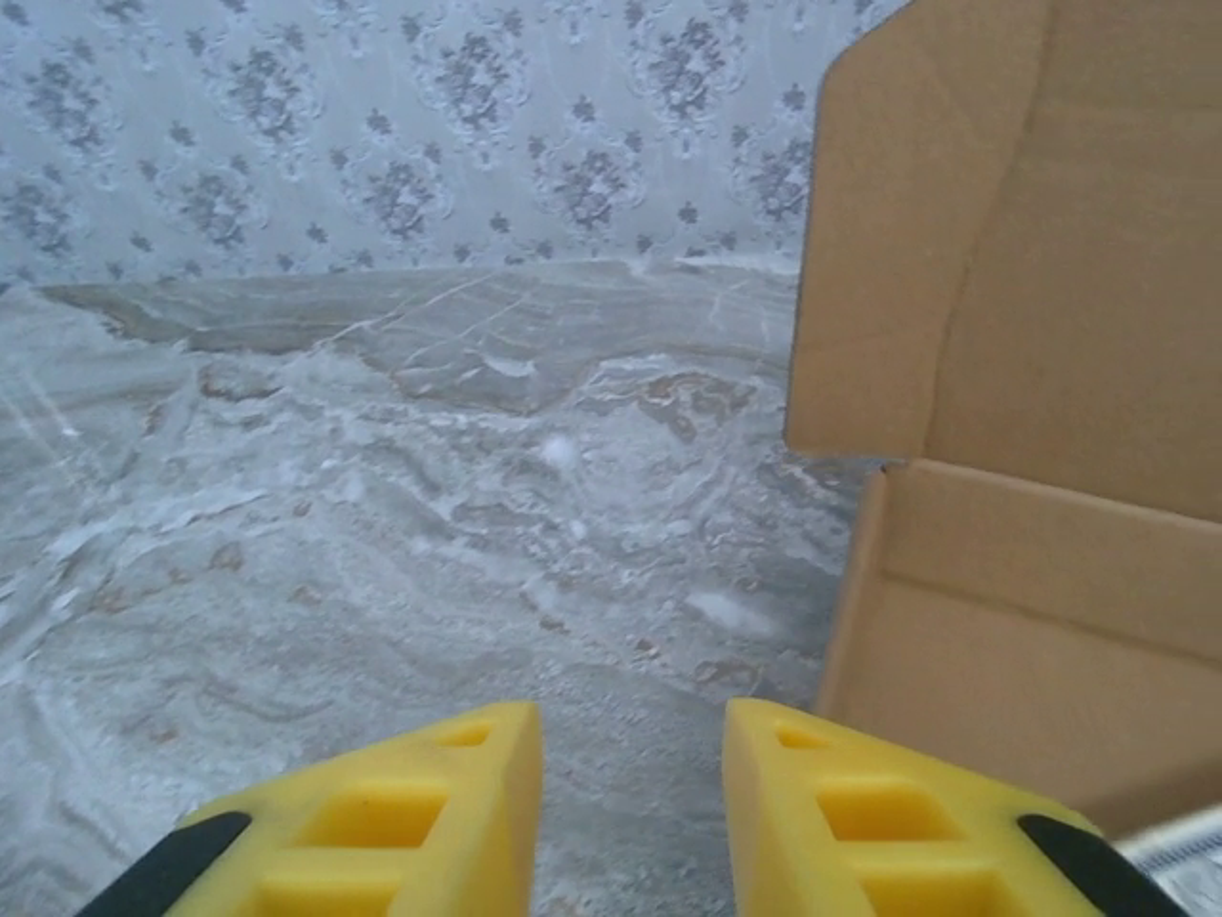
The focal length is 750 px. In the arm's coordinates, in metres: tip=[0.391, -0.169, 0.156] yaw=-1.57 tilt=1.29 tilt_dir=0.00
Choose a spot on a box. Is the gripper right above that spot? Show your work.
Box: at (1037, 669)
Going straight down, the gripper lands: below the image
Gap right in the image ≈ 0.127 m
Gap up in the image ≈ 0.088 m
Image right, in the arm's axes = (cos(yaw), sin(yaw)) = (cos(-1.57), sin(-1.57)) = (0.001, -1.000)
Image up, in the arm's axes = (-sin(yaw), cos(yaw)) = (1.000, 0.001)
Move = gap right × image right + gap up × image up = 0.127 × (0.001, -1.000) + 0.088 × (1.000, 0.001) = (0.088, -0.127) m
New position = tip + move = (0.391, -0.169) + (0.088, -0.127) = (0.479, -0.296) m
Distance to move = √(0.088² + (-0.127)²) = 0.155 m
Lined up (within 0.02 m)? 0.155 ≥ 0.02, so no
